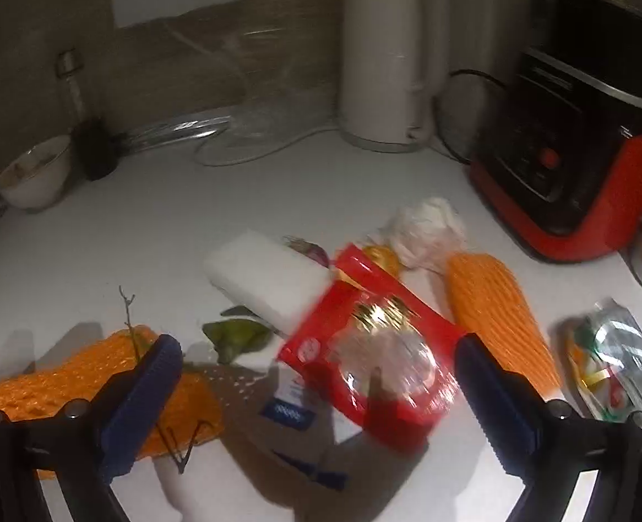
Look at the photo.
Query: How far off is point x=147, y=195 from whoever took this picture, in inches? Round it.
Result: Close to 16 inches.
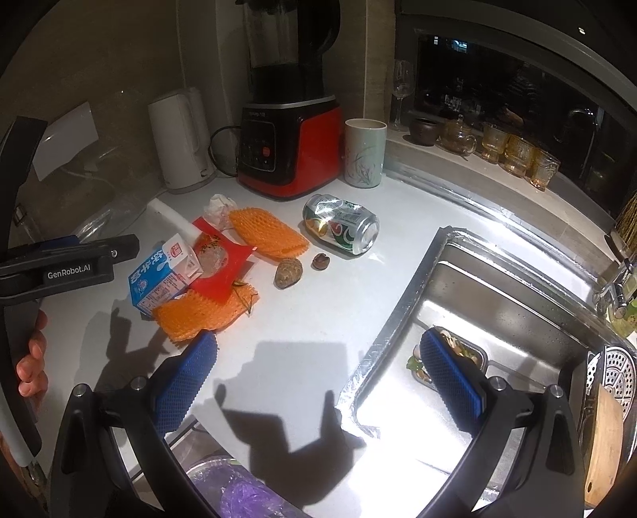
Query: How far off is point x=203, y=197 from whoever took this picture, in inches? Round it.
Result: Close to 20 inches.
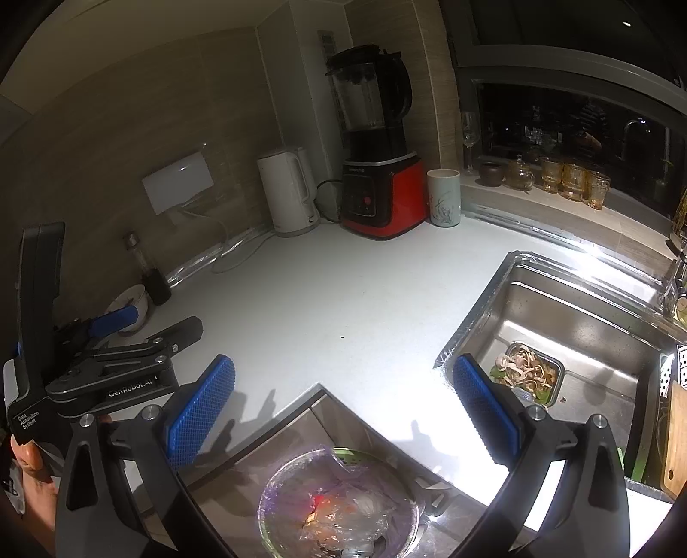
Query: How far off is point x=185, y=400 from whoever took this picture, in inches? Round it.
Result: Close to 3 inches.
